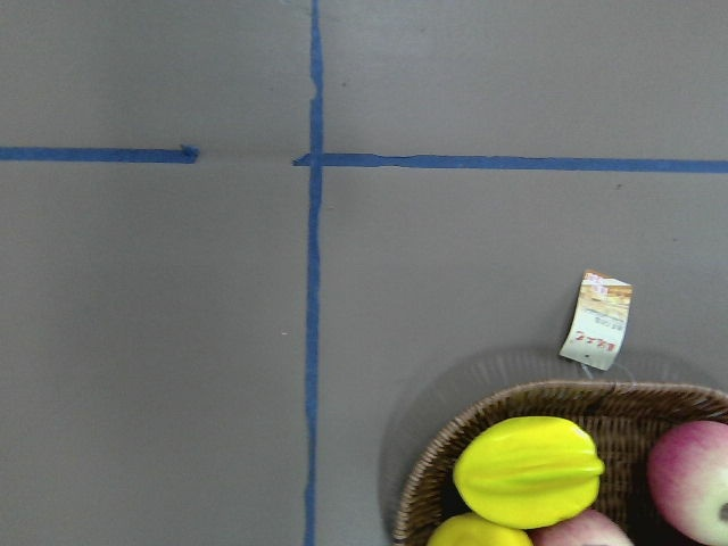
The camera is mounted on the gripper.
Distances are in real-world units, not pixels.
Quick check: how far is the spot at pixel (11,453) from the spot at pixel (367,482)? Just about 26.6 cm.
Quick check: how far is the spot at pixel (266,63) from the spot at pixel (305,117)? Just about 5.0 cm.
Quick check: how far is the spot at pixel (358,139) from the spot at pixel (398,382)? Just about 19.1 cm.
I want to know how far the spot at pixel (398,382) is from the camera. Its depth is about 40.9 cm.
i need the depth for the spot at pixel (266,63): I'd estimate 39.7 cm.
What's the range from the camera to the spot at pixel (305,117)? I'd say 40.0 cm.
